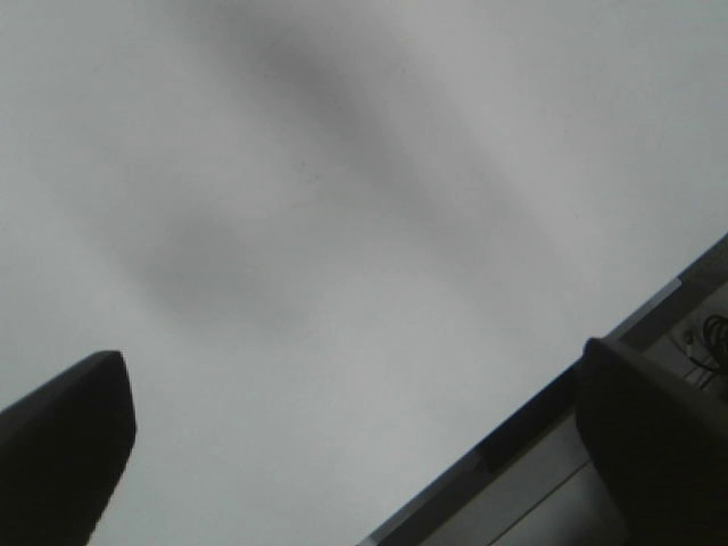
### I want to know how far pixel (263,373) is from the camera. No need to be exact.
Around 25 cm.

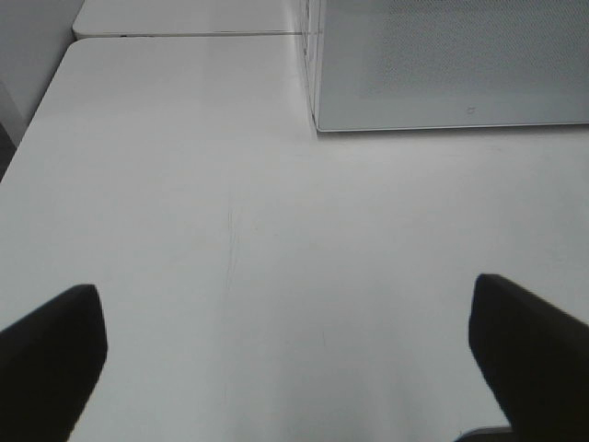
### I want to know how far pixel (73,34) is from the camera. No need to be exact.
Around 80 cm.

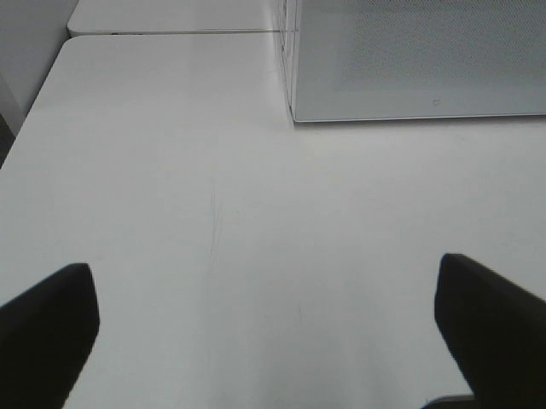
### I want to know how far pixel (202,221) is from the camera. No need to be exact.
Around 46 cm.

